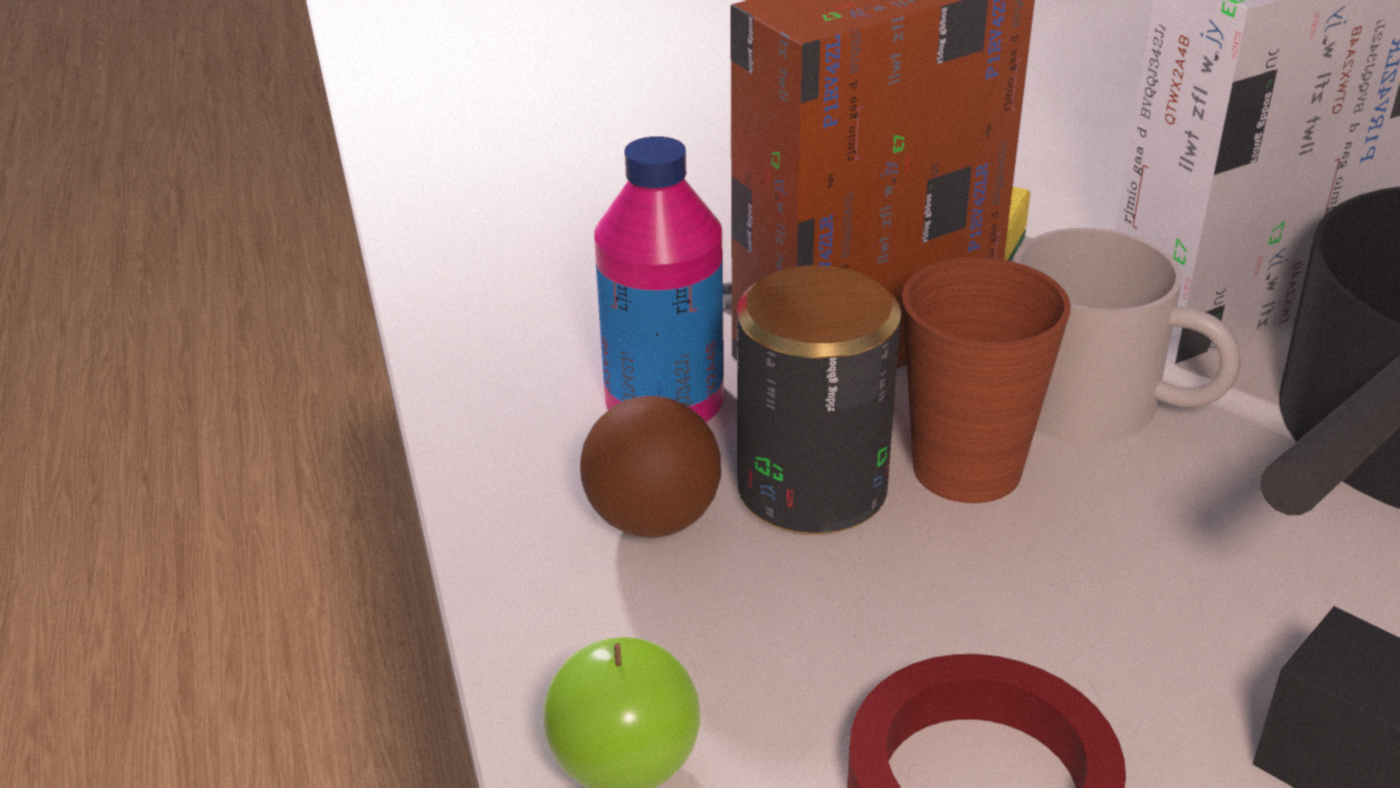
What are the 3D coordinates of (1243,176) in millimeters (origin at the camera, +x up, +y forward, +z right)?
(111, 767, 278)

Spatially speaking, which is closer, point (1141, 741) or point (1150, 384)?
point (1141, 741)

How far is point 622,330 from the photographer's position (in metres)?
0.750

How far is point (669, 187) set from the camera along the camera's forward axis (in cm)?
72.0

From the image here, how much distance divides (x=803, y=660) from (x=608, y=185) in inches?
17.76

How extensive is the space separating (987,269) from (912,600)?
166mm

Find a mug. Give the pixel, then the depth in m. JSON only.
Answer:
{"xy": [1118, 344], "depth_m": 0.733}

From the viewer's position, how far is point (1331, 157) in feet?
2.610

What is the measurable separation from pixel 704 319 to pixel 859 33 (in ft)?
0.522

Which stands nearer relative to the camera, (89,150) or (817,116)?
(817,116)

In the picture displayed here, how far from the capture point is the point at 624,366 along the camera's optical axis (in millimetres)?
763

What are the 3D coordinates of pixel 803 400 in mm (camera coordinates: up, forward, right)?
(-3, 664, 46)

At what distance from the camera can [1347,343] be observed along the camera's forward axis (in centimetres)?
70.9

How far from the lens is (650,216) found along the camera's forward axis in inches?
28.35

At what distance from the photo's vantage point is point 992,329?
739mm

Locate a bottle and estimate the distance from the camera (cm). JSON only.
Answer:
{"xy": [660, 284], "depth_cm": 72.8}

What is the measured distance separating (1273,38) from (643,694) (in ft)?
1.452

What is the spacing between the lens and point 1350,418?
1.940 feet

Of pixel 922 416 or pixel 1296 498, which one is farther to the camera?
pixel 922 416
